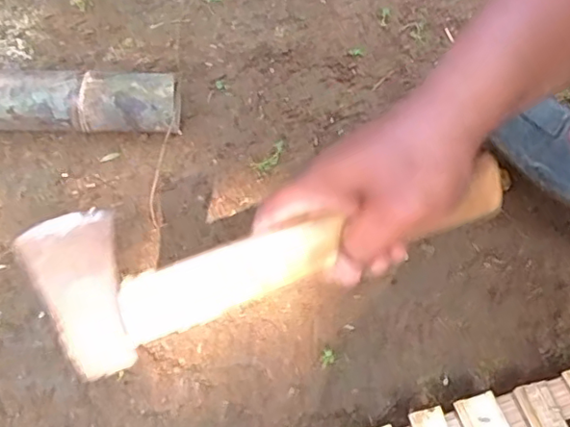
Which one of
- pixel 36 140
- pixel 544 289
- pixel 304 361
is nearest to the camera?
pixel 304 361

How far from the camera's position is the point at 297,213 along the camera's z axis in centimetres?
33.5

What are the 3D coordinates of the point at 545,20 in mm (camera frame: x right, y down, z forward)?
(134, -100, 297)

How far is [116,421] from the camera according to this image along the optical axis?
1.357ft

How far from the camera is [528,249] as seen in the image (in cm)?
51.9

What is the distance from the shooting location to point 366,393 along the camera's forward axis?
0.430 meters

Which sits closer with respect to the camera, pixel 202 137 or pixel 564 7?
pixel 564 7

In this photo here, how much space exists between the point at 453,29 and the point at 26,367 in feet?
1.945

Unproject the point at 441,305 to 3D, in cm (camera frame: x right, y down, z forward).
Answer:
(12.9, 7.6, 48.0)

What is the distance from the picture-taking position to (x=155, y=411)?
1.379 feet

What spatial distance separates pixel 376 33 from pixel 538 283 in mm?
363

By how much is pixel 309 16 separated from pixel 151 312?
499 mm

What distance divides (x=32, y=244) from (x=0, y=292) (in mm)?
201

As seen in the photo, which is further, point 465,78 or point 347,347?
point 347,347

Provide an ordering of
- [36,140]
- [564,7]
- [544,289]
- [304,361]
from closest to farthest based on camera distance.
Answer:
[564,7] < [304,361] < [544,289] < [36,140]

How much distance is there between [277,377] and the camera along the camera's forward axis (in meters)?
0.434

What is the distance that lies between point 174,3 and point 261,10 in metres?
0.104

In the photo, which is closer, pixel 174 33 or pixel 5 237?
pixel 5 237

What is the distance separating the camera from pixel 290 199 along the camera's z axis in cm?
33.6

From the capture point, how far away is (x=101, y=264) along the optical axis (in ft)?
1.034

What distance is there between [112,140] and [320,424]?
12.99 inches

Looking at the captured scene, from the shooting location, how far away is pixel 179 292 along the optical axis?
0.332 meters

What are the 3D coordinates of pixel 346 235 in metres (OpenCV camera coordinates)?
(0.034, 0.012, 0.326)
